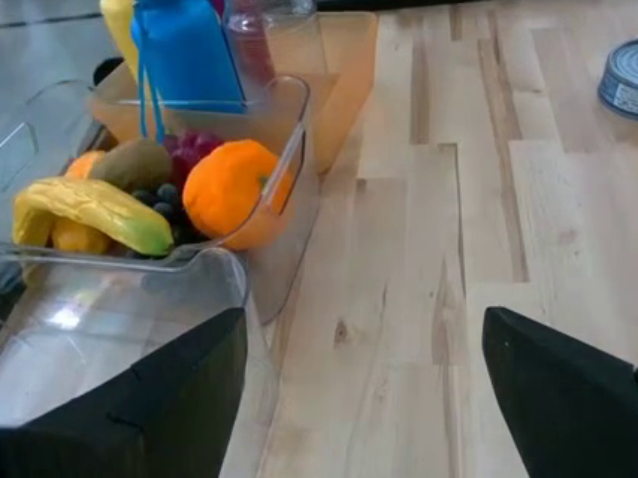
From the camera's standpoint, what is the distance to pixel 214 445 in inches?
3.31

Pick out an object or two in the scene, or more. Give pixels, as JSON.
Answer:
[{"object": "empty clear bin", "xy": [66, 339]}]

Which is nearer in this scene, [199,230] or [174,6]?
[199,230]

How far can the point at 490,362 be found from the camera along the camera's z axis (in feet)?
0.34

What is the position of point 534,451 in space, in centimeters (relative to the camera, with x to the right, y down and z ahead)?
(3.9, 3.9, 8.6)

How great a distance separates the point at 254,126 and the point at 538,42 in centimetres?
33.3

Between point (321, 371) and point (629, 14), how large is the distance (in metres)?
0.52

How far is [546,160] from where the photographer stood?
401mm

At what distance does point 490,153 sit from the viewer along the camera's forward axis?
0.42 meters

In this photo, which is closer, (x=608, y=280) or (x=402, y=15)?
(x=608, y=280)

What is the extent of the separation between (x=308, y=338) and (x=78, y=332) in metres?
0.18

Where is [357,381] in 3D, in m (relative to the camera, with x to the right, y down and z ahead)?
(0.024, 0.089, 0.300)

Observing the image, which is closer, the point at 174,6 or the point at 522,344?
the point at 522,344

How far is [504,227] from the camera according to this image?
361 millimetres

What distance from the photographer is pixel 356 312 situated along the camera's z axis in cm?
33.4

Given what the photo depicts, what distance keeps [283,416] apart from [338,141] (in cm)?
25.2

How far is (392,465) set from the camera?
0.27 metres

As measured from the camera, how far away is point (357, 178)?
42.5cm
